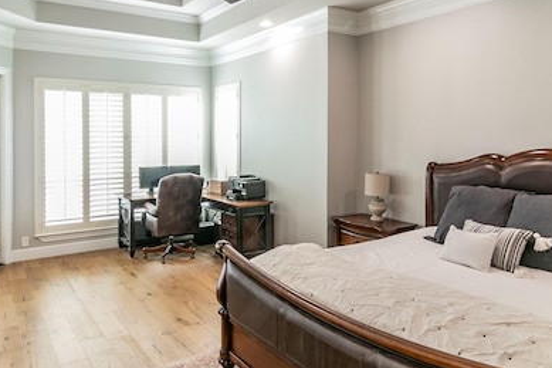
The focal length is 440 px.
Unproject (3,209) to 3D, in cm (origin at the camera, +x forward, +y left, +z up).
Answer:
(499, 315, -29)

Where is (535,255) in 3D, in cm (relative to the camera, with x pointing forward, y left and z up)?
(271, -152, -41)

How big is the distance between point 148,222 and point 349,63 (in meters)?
3.03

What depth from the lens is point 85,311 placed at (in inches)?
150

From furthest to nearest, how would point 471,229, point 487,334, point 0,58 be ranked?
point 0,58, point 471,229, point 487,334

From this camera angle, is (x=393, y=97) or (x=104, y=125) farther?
(x=104, y=125)

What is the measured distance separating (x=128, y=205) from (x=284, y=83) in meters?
2.44

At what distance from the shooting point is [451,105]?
3.82 meters

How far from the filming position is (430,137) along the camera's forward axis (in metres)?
4.00

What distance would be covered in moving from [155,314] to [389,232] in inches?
83.3

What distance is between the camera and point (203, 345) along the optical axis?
3.26 metres

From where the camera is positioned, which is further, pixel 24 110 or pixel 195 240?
pixel 195 240

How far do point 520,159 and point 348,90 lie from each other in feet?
5.89

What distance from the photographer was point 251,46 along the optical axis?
5457mm

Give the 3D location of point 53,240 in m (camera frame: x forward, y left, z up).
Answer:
(5.43, 2.78, -0.70)

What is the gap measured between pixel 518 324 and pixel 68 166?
5.11 meters

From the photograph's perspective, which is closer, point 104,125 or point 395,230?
point 395,230

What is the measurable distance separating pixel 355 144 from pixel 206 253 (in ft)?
7.90

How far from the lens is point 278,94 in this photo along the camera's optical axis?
509 centimetres

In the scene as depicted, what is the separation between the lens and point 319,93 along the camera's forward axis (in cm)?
449

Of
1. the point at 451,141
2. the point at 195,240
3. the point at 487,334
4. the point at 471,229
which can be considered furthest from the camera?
the point at 195,240

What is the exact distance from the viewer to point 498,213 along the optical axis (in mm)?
3093

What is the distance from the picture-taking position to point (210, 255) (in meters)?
5.64
